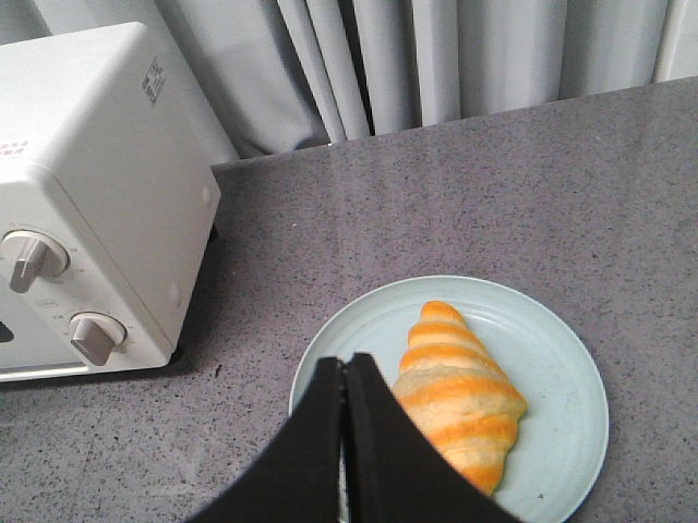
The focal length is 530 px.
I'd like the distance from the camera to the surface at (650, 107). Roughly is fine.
565 mm

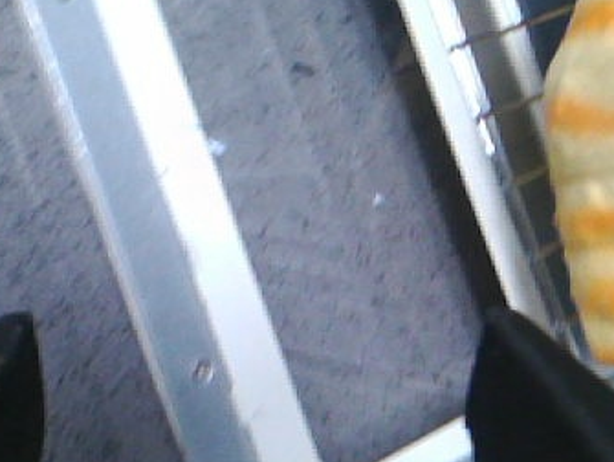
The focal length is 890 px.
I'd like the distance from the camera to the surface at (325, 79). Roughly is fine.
342 mm

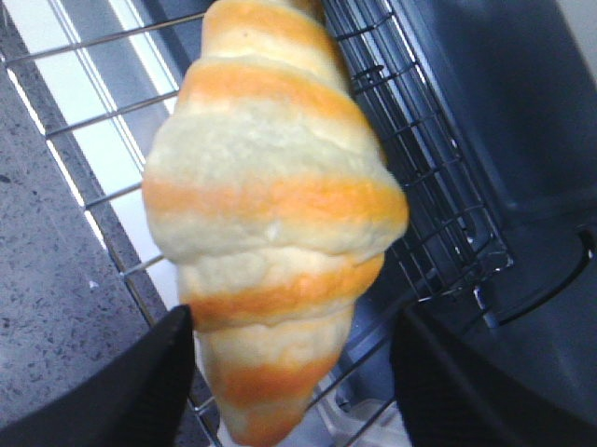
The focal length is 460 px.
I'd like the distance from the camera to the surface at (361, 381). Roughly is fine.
208 mm

